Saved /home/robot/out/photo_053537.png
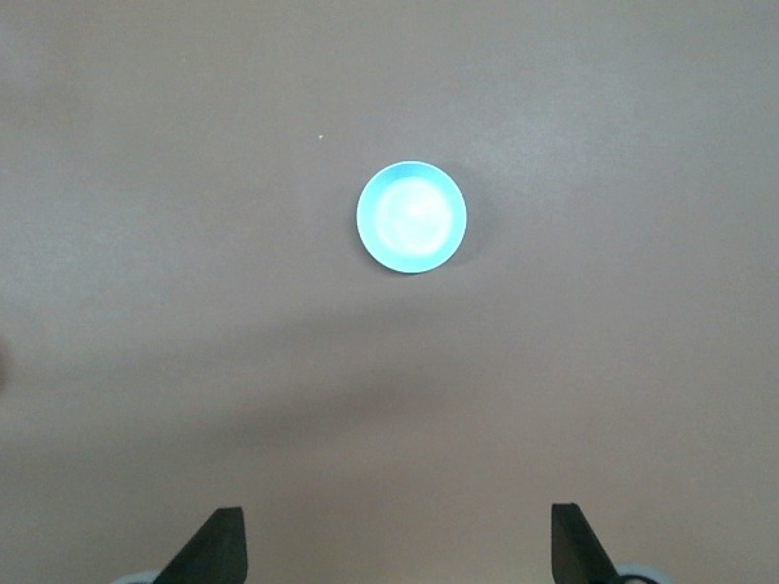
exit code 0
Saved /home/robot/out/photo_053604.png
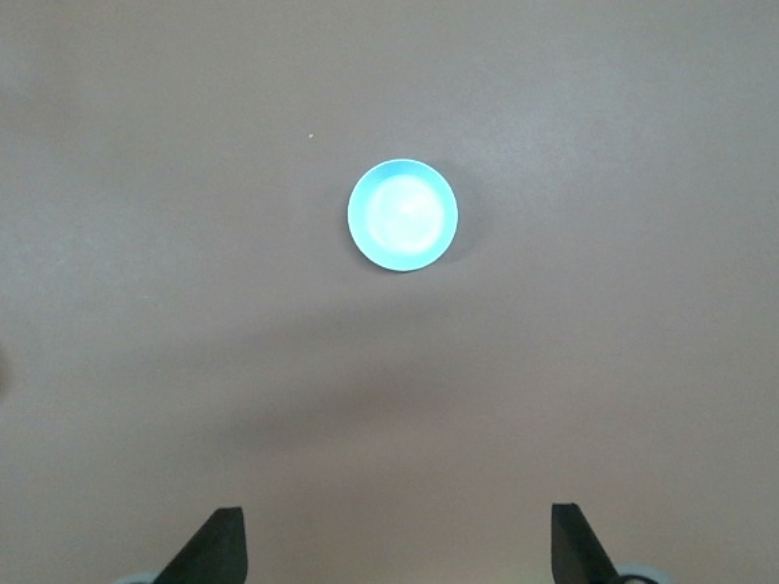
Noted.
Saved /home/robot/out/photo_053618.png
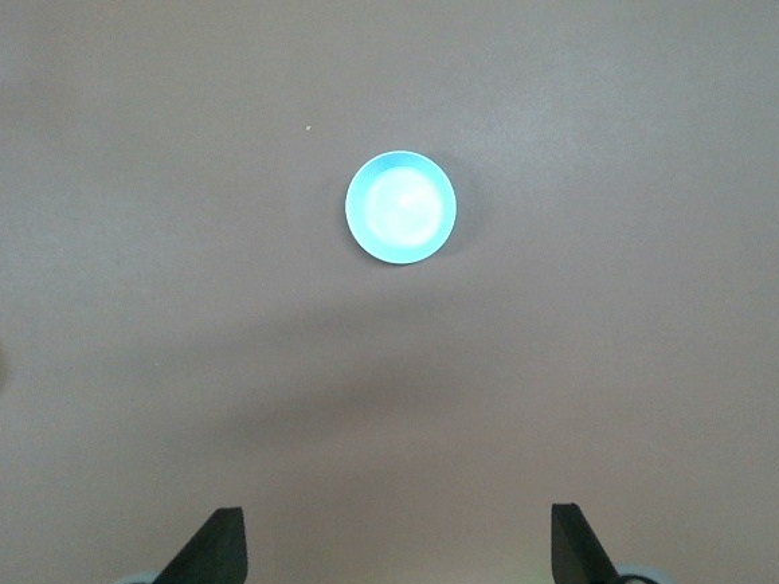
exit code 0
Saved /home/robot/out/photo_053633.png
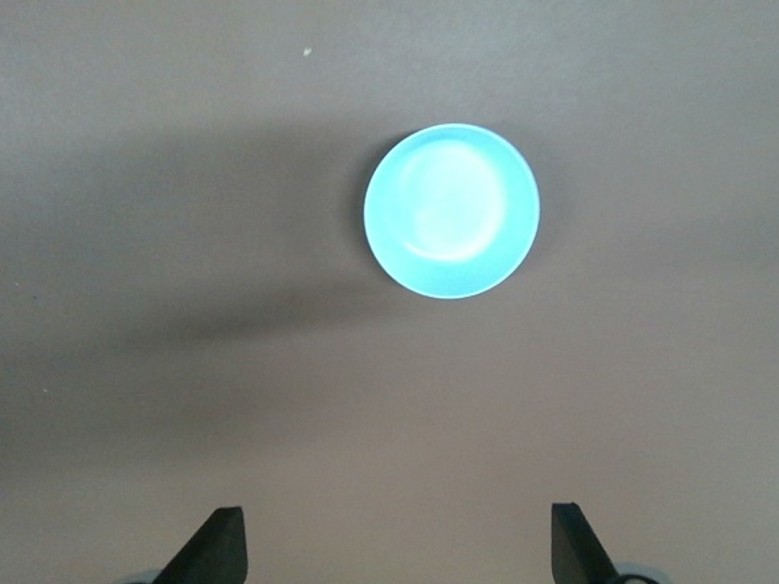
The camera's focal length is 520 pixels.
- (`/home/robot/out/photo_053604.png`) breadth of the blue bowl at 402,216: 12.5 centimetres
